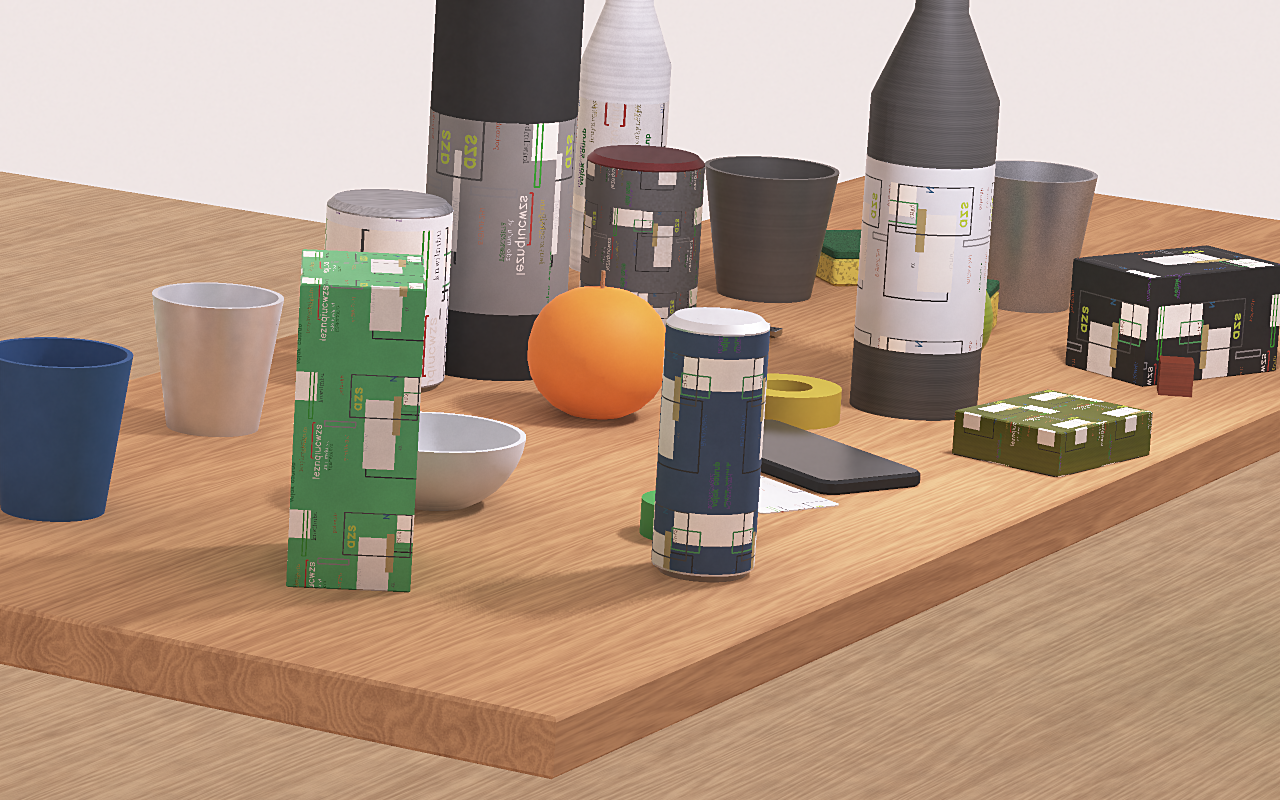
How much distance separates the camera from the spot at pixel x=718, y=185?
(A) 573 centimetres (B) 209 centimetres (C) 346 centimetres (D) 126 centimetres
Answer: C
What's the distance from my viewpoint to the phone @ x=828, y=463?
(A) 168 centimetres (B) 298 centimetres (C) 95 centimetres
Answer: B
Depth to the block @ x=1175, y=376, please.
(A) 152 centimetres (B) 71 centimetres (C) 326 centimetres (D) 699 centimetres
Answer: C
How far is the cup @ x=59, y=425 from me, looking through this camera?
(A) 393 centimetres (B) 276 centimetres (C) 194 centimetres
Answer: B
how much behind the spot at pixel x=386, y=429 is the spot at pixel x=1182, y=267
(A) 65 centimetres (B) 33 centimetres
Answer: A
